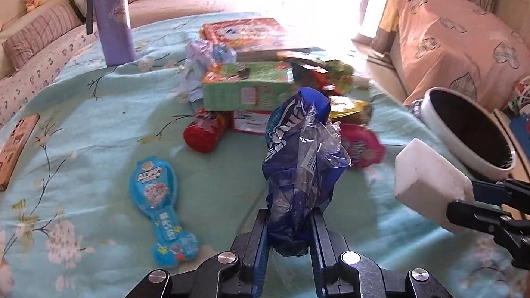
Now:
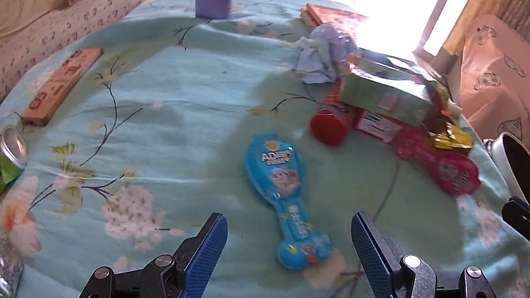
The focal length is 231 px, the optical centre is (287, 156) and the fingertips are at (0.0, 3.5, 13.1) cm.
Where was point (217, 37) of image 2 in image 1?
[120, 81]
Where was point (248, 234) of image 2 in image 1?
[135, 243]
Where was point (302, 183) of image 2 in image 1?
[172, 193]
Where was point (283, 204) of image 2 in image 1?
[156, 214]
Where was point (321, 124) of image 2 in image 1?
[188, 136]
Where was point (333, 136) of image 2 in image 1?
[201, 144]
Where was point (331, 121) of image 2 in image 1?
[195, 132]
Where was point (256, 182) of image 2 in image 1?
[136, 199]
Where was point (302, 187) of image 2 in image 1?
[171, 196]
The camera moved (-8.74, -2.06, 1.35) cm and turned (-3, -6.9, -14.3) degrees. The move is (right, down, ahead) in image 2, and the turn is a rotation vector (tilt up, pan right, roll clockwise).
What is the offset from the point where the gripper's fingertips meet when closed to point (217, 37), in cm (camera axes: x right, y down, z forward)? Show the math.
Match in image 1: (120, 81)
Lens distortion: too large to triangulate
Depth by eye: about 27.9 cm
Right of the camera: about -9.7 cm
Down from the camera: about -16.5 cm
Offset = (right, down, depth) - fingertips = (-9.7, -16.5, 27.9) - (0.0, 3.5, 13.1) = (-9.7, -20.0, 14.8) cm
Between the fingers? no
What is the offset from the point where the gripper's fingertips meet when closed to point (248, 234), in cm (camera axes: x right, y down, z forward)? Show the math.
Match in image 1: (135, 243)
Lens distortion: too large to triangulate
Depth by eye: about 14.6 cm
Right of the camera: about -2.5 cm
Down from the camera: about 5.2 cm
Offset = (right, down, depth) - fingertips = (-2.5, 5.2, 14.6) - (0.0, 3.5, 13.1) = (-2.5, 1.7, 1.5) cm
Between the fingers? no
